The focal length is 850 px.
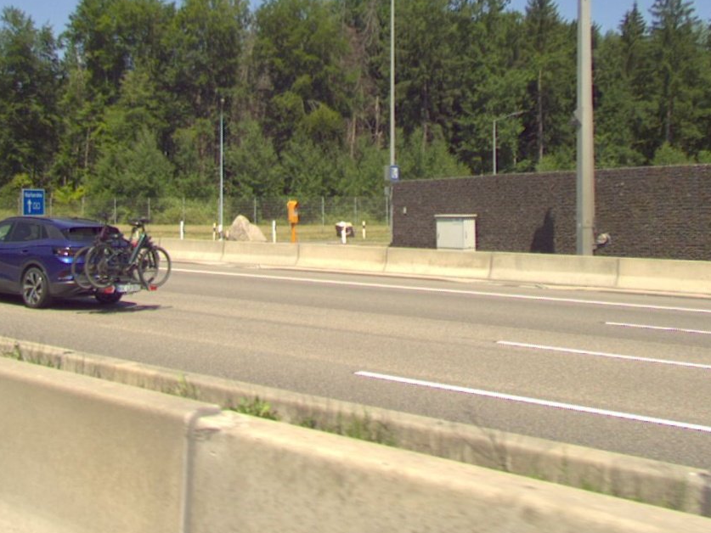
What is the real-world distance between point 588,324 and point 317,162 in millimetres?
55973

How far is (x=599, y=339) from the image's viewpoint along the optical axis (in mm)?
12977

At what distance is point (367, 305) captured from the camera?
17667 mm

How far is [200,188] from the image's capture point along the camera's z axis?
238 ft

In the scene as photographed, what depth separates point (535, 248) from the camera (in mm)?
28432

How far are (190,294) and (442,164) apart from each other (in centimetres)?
6003

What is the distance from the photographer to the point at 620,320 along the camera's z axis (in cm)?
1612

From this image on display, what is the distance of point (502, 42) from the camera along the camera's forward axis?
78745mm

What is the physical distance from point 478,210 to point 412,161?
4273 cm

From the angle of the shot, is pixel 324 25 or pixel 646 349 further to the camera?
pixel 324 25

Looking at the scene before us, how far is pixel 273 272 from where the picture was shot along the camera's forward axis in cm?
1379

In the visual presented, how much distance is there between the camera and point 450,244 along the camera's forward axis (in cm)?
2984

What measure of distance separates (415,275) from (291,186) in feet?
156

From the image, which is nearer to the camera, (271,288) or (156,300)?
(156,300)

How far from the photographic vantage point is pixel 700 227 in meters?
25.3

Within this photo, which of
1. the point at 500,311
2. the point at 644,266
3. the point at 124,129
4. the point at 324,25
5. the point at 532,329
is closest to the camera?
the point at 532,329

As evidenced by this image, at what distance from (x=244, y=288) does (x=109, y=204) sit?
6049 centimetres

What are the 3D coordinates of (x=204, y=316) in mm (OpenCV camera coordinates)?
(-2571, 841, 14357)

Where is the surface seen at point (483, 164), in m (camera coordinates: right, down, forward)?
(11.12, -8.82, 75.88)

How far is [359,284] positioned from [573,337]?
10971mm

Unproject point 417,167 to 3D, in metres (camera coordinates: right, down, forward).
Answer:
(5.25, -8.35, 73.64)

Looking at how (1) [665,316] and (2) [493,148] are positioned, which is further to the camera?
(2) [493,148]

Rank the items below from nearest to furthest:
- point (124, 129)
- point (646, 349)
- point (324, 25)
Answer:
point (646, 349), point (124, 129), point (324, 25)
